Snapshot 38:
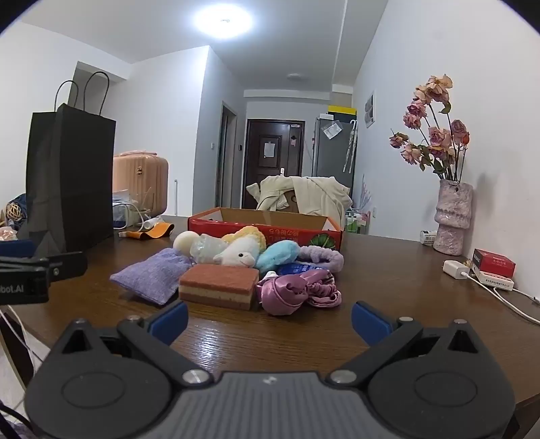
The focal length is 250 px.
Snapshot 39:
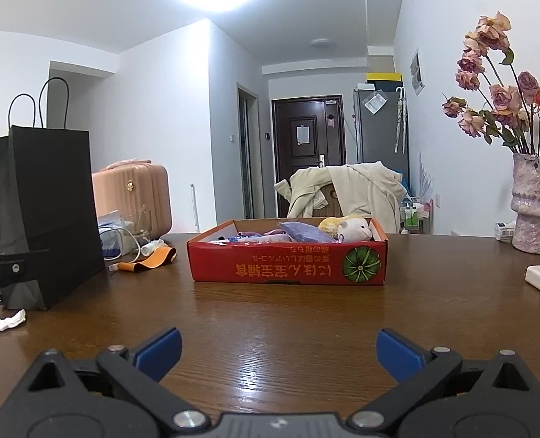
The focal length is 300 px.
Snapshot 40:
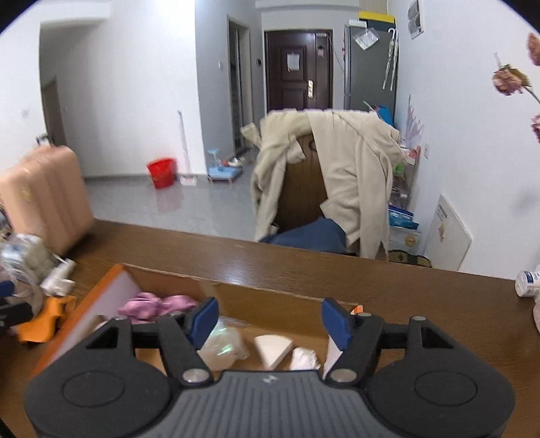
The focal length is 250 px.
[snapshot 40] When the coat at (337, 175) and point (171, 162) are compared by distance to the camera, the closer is the coat at (337, 175).
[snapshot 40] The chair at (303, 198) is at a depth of 0.91 m.
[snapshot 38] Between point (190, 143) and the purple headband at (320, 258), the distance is 2.92 m.
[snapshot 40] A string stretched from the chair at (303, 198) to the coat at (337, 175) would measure 0.16 m.
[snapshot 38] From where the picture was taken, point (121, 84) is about 2.70 m away.
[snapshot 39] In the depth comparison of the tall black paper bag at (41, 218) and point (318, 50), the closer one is the tall black paper bag at (41, 218).
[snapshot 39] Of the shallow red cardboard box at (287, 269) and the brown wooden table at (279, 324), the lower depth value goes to the brown wooden table.
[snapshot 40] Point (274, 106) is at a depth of 4.01 m.
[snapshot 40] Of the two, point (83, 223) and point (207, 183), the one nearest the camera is point (83, 223).
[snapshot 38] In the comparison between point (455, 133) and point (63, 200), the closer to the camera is point (63, 200).
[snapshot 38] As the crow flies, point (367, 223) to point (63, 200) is 2.25 m.
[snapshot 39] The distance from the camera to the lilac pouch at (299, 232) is 0.54 m.
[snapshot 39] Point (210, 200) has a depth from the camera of 3.13 m.
